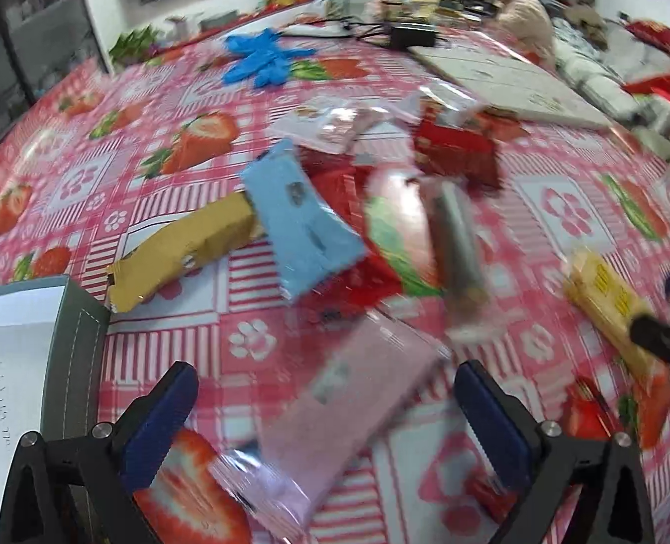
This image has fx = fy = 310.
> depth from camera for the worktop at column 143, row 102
The depth is 282mm.
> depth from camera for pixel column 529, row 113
The depth is 228mm.
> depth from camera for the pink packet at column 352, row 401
The depth is 103mm.
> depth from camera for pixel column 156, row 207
The depth is 168mm.
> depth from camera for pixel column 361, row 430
The depth is 97mm.
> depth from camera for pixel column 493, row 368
The depth is 113mm.
